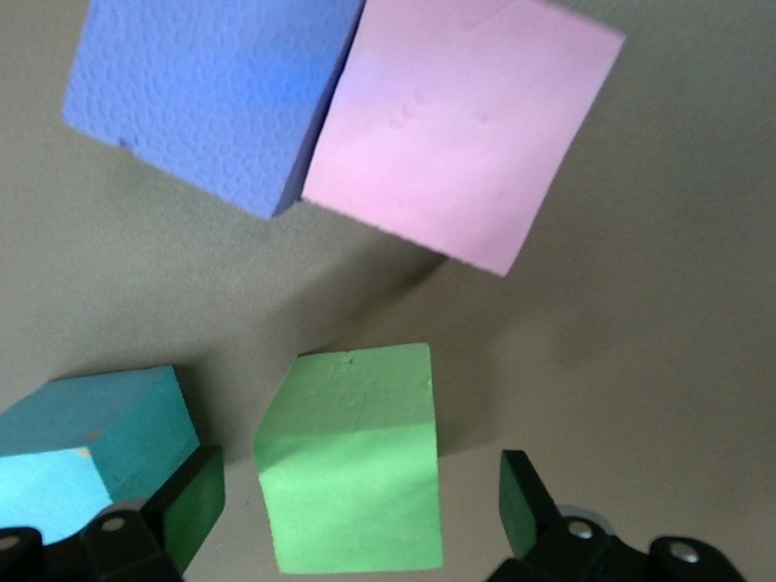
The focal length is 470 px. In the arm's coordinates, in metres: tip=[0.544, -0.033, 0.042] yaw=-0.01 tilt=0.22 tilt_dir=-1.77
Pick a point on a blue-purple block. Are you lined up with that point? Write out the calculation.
Blue-purple block: at (214, 90)
Where the gripper would land: (362, 473)
Error right in the image ≈ -0.030 m
Error up in the image ≈ 0.124 m
Image right, in the arm's axes = (cos(yaw), sin(yaw)) = (cos(-0.01), sin(-0.01)) = (1.000, -0.010)
Image up, in the arm's axes = (-sin(yaw), cos(yaw)) = (0.010, 1.000)
Move = error right · image right + error up · image up = -0.030 · (1.000, -0.010) + 0.124 · (0.010, 1.000) = (-0.029, 0.124) m
Goal = tip + move = (0.544, -0.033) + (-0.029, 0.124) = (0.515, 0.091) m
Distance to move = √((-0.029)² + 0.124²) = 0.127 m
Lined up (within 0.02 m)? 0.127 ≥ 0.02, so no
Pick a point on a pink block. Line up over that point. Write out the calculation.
Pink block: at (464, 97)
Where the gripper would land: (362, 473)
Error right in the image ≈ 0.032 m
Error up in the image ≈ 0.120 m
Image right, in the arm's axes = (cos(yaw), sin(yaw)) = (cos(-0.01), sin(-0.01)) = (1.000, -0.010)
Image up, in the arm's axes = (-sin(yaw), cos(yaw)) = (0.010, 1.000)
Move = error right · image right + error up · image up = 0.032 · (1.000, -0.010) + 0.120 · (0.010, 1.000) = (0.033, 0.120) m
Goal = tip + move = (0.544, -0.033) + (0.033, 0.120) = (0.577, 0.087) m
Distance to move = √(0.033² + 0.120²) = 0.124 m
Lined up before the move (within 0.02 m)? 0.124 ≥ 0.02, so no
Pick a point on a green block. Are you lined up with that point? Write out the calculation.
Green block: at (346, 435)
Where the gripper would land: (362, 473)
Error right in the image ≈ -0.003 m
Error up in the image ≈ 0.023 m
Image right, in the arm's axes = (cos(yaw), sin(yaw)) = (cos(-0.01), sin(-0.01)) = (1.000, -0.010)
Image up, in the arm's axes = (-sin(yaw), cos(yaw)) = (0.010, 1.000)
Move = error right · image right + error up · image up = -0.003 · (1.000, -0.010) + 0.023 · (0.010, 1.000) = (-0.003, 0.023) m
Goal = tip + move = (0.544, -0.033) + (-0.003, 0.023) = (0.541, -0.010) m
Distance to move = √((-0.003)² + 0.023²) = 0.023 m
Lined up (within 0.02 m)? 0.023 ≥ 0.02, so no
